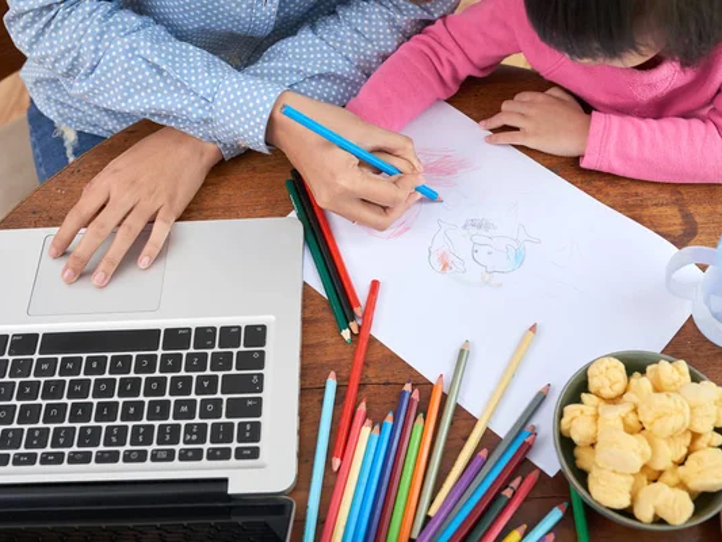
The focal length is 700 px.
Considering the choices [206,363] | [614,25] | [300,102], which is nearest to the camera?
[614,25]

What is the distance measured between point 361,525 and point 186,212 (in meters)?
0.34

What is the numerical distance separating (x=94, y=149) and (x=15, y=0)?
0.16 meters

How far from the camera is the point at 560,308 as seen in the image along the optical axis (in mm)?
609

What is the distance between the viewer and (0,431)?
57 centimetres

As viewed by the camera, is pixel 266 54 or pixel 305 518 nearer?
pixel 305 518

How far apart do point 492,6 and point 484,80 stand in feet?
0.25

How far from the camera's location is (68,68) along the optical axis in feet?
2.43

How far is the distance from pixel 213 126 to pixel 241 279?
0.56ft

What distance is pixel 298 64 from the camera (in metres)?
0.76

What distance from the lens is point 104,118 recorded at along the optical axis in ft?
2.77

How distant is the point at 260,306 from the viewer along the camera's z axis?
62 cm

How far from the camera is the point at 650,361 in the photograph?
498 mm

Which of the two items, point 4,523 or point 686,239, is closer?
point 4,523

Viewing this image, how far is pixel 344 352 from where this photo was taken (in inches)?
23.7

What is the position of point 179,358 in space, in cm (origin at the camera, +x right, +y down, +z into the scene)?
(-15, 7, 60)

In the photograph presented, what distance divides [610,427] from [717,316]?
19cm

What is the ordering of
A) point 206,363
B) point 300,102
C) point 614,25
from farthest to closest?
point 300,102, point 206,363, point 614,25

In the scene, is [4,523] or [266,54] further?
[266,54]

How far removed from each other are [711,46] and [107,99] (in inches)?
22.4

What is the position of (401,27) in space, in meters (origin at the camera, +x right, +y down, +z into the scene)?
(0.05, -0.27, 0.79)

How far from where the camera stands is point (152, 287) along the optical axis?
64cm

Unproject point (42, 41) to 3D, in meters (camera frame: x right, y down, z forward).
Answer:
(-0.32, -0.23, 0.72)
